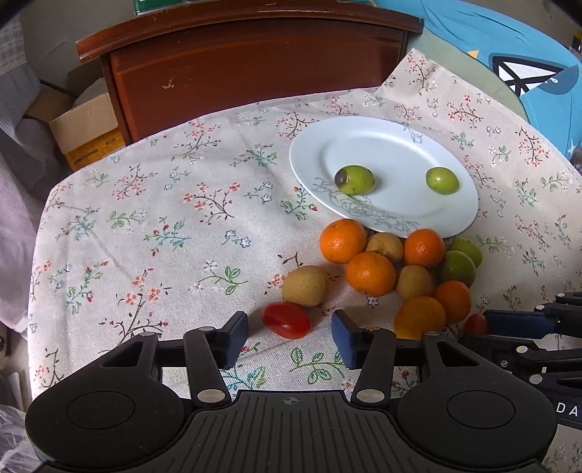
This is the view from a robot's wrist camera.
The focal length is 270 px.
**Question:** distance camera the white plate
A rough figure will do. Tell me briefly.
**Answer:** About 30 cm.

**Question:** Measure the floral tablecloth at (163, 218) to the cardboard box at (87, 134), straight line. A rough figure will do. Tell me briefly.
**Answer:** roughly 30 cm

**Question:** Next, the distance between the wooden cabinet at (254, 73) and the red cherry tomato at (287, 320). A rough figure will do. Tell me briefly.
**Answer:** I get 31 cm.

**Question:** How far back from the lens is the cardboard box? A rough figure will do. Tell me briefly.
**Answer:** 33 cm or so.

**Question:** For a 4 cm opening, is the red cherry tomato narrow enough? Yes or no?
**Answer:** Yes.

